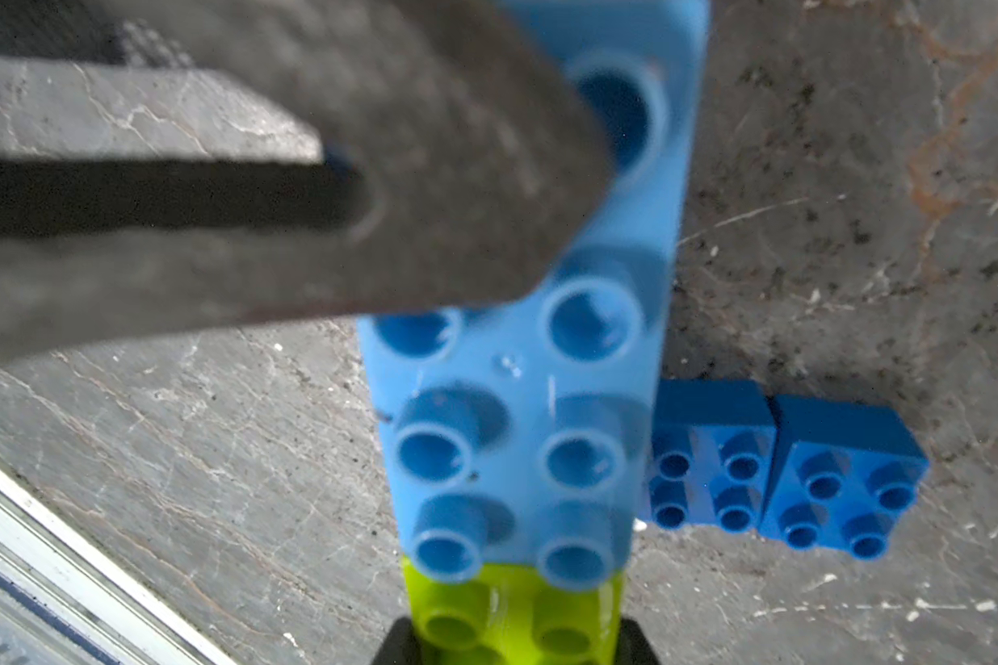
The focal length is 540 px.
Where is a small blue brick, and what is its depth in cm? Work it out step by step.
Location: (852, 465)
Edge pixels: (835, 548), (853, 404)
Apparent size = √((853 − 835)² + (548 − 404)²) = 145 px
Actual size ≈ 3.6 cm
Distance from the camera = focal length × actual size ÷ apparent size = 540 × 3.6 ÷ 145 = 13.4 cm
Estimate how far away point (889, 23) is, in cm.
10.4
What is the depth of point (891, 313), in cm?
13.2
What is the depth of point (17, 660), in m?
0.270
